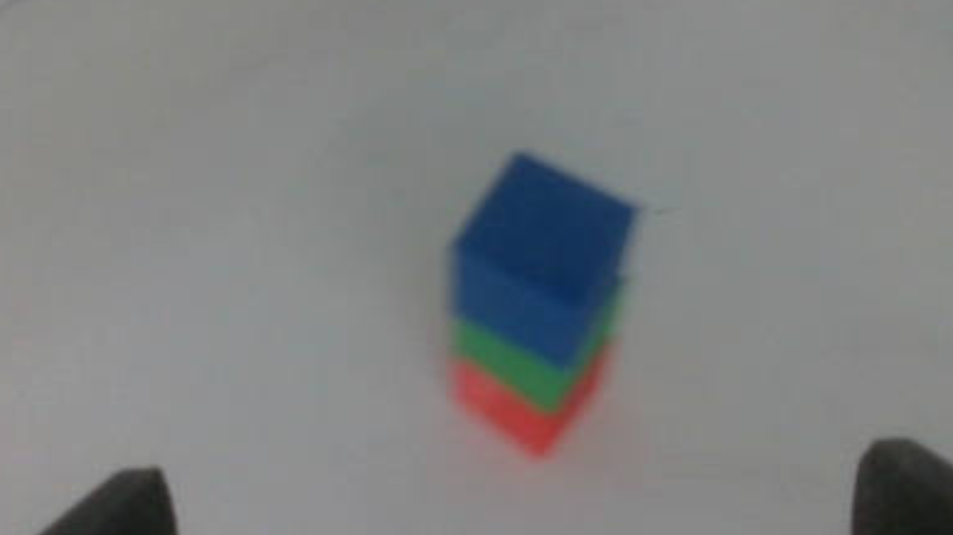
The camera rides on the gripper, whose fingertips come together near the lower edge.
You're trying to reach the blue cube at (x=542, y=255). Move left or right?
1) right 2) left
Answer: 1) right
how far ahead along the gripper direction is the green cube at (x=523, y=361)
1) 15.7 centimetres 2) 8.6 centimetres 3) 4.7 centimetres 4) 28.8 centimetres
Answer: 4) 28.8 centimetres
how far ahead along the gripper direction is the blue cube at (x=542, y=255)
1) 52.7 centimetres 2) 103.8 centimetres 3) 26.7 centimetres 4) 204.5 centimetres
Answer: 3) 26.7 centimetres
